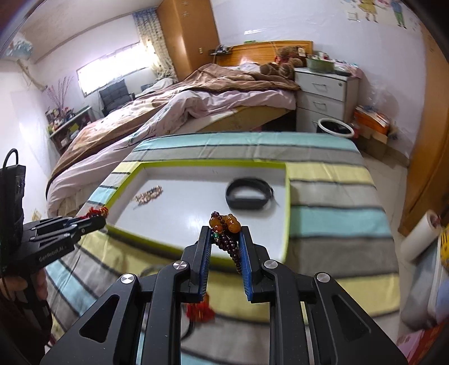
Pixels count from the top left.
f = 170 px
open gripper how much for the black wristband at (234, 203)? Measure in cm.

Around 6.7 cm.

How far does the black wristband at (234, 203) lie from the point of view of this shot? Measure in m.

Around 0.228 m.

